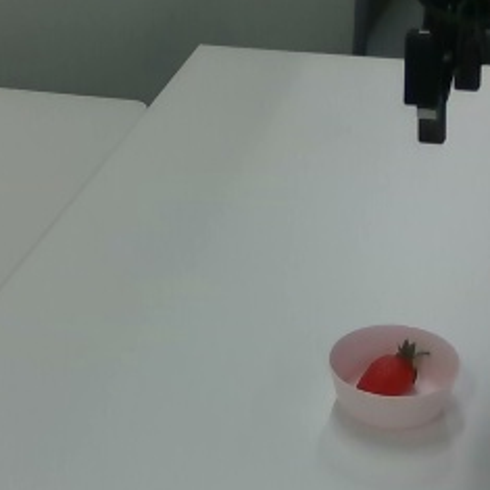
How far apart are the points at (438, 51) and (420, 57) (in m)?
0.01
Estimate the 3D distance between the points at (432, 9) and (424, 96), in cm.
6.6
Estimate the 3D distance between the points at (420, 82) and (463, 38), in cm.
4.6
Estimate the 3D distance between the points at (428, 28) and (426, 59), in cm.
2.7
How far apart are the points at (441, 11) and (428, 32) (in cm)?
2.1
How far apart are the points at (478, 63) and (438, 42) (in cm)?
13.0
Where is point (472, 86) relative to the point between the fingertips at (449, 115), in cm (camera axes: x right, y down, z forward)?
2.5, -3.0, 2.1
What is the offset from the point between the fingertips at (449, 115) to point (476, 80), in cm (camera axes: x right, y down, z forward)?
2.7, -3.4, 1.6
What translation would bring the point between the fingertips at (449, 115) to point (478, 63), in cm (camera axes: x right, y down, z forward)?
2.6, -4.5, 0.6
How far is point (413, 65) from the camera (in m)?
0.98
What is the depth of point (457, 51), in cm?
99.6
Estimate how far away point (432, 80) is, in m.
0.98
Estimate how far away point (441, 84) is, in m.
1.00
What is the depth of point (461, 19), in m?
1.00
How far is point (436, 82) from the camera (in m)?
0.98
